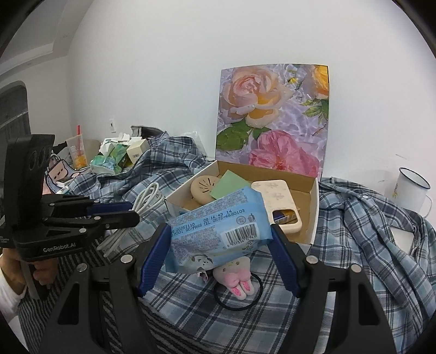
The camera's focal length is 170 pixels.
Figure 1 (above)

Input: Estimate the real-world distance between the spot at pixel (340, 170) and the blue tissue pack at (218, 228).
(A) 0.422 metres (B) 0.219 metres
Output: A
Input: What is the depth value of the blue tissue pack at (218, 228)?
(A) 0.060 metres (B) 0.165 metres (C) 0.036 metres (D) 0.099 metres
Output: D
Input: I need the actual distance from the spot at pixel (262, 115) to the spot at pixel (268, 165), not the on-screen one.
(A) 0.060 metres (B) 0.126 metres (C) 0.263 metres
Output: B
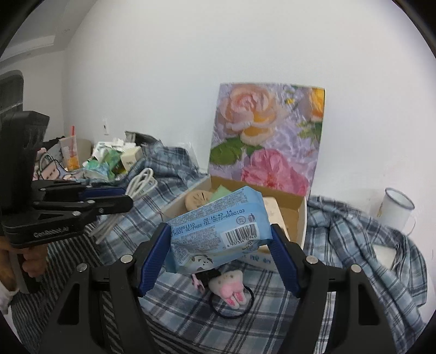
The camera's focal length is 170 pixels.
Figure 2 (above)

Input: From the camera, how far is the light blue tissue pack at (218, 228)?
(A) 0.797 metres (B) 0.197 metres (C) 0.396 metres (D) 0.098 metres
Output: D
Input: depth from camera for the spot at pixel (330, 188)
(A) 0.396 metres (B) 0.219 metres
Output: A
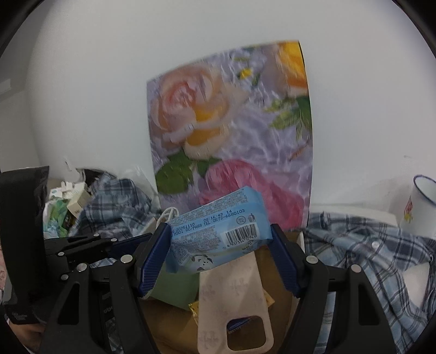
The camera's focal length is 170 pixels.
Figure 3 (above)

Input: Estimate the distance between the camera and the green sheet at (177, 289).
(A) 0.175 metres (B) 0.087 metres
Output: A
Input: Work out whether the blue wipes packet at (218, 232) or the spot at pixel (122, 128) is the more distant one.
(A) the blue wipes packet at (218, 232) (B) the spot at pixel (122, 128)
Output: B
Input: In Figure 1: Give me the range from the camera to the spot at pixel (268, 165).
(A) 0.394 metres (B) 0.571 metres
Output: A
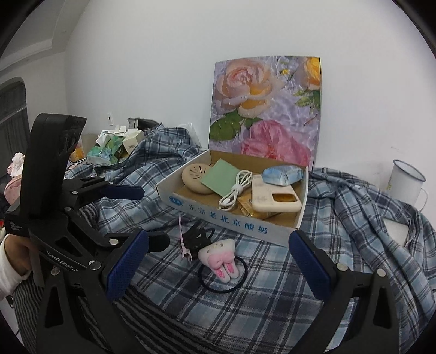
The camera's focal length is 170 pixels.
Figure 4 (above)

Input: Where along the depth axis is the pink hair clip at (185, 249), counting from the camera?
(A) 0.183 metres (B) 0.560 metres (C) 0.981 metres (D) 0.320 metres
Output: A
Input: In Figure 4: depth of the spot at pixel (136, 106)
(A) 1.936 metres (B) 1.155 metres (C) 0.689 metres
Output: C
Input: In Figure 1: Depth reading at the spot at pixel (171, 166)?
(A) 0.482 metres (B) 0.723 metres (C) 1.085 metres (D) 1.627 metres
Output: A
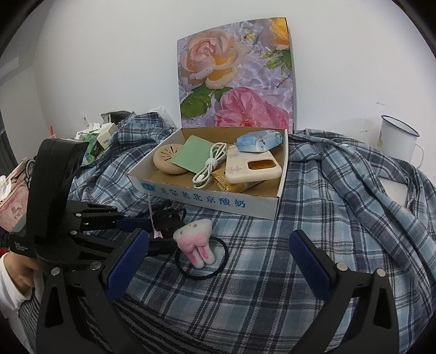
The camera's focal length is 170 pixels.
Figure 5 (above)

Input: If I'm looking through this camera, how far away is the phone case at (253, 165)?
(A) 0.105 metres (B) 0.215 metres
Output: B
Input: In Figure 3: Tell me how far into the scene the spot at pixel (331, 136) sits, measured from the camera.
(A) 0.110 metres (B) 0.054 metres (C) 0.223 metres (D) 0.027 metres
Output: C
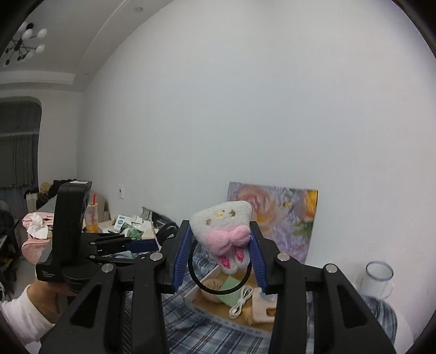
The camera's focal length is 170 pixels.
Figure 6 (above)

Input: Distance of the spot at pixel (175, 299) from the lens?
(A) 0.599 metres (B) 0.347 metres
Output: B
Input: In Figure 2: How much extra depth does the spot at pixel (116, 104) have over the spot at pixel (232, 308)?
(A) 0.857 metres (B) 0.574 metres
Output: B
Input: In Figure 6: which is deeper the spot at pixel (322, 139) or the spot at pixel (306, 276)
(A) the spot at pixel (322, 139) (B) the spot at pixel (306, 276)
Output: A
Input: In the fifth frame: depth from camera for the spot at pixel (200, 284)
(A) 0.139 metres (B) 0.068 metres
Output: A
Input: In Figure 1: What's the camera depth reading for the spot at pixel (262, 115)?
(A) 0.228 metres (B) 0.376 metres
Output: B
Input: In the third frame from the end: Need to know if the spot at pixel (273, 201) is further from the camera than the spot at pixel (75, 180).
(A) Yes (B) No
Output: A
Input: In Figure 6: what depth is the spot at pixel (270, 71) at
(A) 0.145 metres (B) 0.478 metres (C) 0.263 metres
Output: B
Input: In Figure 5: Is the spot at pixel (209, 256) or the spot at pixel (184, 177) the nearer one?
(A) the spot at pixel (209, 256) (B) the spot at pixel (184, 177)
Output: A
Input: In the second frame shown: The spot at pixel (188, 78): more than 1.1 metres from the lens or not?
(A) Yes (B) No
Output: B
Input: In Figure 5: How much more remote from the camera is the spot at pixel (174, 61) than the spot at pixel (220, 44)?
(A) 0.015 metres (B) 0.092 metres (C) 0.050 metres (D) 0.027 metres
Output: B
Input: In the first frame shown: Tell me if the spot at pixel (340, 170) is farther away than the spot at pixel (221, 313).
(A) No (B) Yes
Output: B
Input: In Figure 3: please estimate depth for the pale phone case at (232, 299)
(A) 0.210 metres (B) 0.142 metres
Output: B
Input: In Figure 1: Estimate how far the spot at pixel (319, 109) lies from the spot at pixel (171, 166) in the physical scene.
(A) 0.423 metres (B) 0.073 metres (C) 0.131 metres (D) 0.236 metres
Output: A
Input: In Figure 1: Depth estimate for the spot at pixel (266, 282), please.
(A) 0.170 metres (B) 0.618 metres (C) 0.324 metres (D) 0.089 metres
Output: A
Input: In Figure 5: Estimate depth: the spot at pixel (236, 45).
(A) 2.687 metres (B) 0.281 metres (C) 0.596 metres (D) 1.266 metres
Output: B
